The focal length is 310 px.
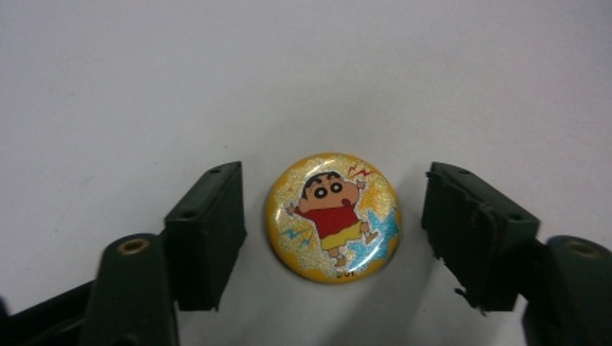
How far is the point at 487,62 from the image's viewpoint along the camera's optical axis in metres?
0.137

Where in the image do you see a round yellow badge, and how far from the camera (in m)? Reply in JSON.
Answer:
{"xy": [332, 216], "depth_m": 0.103}

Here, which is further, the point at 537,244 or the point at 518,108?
the point at 518,108

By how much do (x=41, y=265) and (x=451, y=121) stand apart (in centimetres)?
15.7

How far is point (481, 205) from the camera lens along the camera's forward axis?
0.069 m

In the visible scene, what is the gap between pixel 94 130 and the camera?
0.414ft

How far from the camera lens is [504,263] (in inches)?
2.55

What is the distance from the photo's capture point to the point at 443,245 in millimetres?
84

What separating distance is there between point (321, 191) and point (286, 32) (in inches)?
3.30

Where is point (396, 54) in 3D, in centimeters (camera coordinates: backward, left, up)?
(-14.0, -4.0, 5.4)

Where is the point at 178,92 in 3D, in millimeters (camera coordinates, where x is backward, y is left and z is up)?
(-133, 55, 34)

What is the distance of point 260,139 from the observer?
12.3cm

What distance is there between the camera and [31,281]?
102mm

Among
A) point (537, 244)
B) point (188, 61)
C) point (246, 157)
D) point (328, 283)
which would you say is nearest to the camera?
point (537, 244)

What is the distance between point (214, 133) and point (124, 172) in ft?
0.119

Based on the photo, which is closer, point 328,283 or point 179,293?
point 179,293

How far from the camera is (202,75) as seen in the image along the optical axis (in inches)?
5.39

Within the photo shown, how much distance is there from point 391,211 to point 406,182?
0.052 ft
